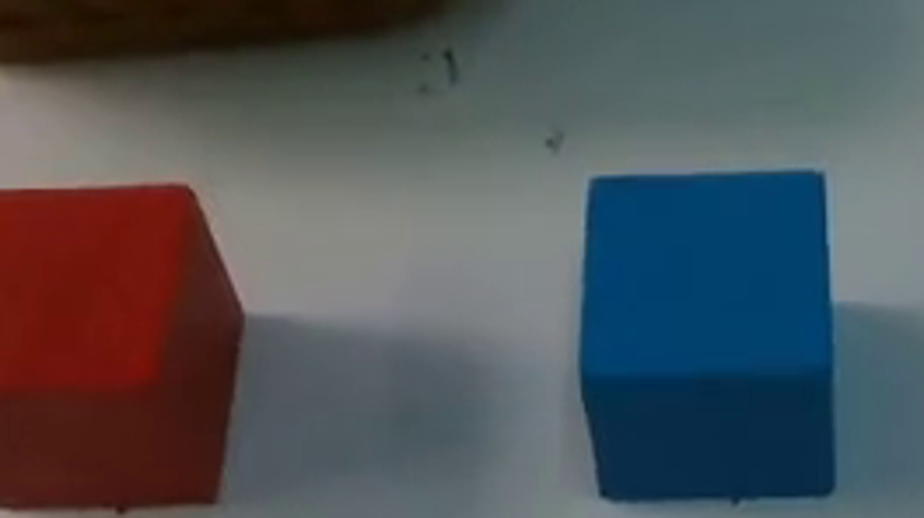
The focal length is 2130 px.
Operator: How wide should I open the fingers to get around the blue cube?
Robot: 5.0 cm
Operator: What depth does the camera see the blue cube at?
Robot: 41.6 cm
